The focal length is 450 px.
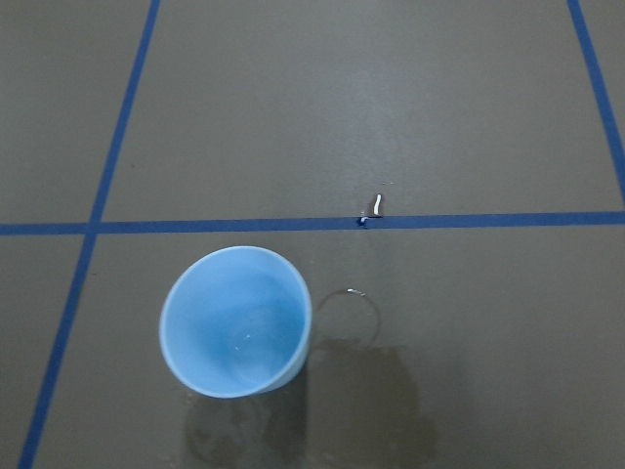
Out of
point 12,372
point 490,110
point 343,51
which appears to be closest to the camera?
point 12,372

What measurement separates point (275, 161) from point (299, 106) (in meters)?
0.06

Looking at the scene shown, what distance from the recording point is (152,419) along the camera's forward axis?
0.947 ft

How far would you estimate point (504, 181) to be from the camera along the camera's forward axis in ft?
1.09

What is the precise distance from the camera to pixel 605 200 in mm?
319

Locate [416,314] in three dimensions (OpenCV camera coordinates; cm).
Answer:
(6.9, 5.4, 30.0)

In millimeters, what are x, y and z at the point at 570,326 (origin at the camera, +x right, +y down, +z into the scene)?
(165, 60, 287)

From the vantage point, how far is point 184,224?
0.34 metres

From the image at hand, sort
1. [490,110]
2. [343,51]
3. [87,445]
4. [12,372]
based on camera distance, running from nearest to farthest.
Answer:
[87,445], [12,372], [490,110], [343,51]

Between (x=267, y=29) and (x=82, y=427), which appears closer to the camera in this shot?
(x=82, y=427)

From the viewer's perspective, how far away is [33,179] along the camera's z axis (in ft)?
1.23

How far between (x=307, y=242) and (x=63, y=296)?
0.18 metres

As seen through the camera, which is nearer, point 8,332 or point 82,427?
point 82,427

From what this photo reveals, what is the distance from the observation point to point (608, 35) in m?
0.38

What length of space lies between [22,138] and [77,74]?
0.08 meters

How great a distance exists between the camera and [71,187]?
367 mm

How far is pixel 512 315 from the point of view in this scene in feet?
0.96

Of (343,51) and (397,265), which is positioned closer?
(397,265)

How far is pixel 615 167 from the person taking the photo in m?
0.33

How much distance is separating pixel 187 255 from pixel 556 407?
0.26m

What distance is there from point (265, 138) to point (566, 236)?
237 millimetres

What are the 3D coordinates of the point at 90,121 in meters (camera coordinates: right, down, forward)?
(-0.195, -0.097, 0.394)

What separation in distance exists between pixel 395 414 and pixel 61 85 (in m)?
0.40
